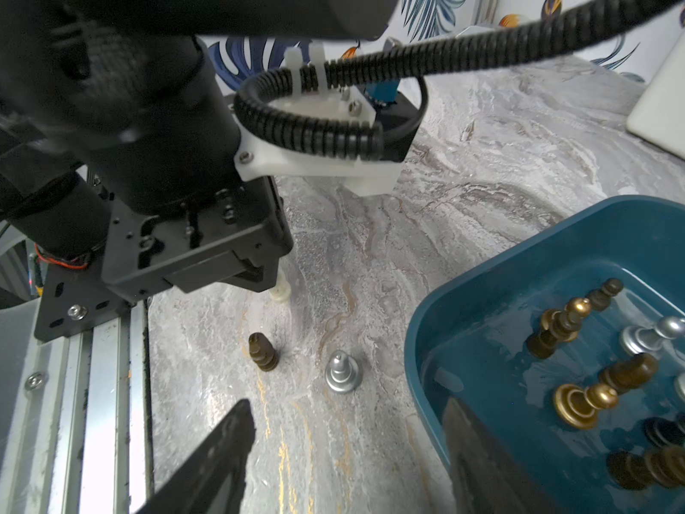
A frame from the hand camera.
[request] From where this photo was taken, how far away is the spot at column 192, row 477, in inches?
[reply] Along the camera's viewing axis, the spot at column 192, row 477 is 2.5in out.
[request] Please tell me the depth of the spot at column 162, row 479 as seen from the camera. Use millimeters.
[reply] Looking through the camera, the spot at column 162, row 479 is about 187mm away.
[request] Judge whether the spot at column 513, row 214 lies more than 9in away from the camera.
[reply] yes
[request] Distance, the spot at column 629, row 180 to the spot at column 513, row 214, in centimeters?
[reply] A straight line from the spot at column 629, row 180 to the spot at column 513, row 214 would be 15.1cm long.
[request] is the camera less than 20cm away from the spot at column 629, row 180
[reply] no
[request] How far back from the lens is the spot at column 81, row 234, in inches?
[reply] Seen from the camera, the spot at column 81, row 234 lies at a depth of 10.7in.
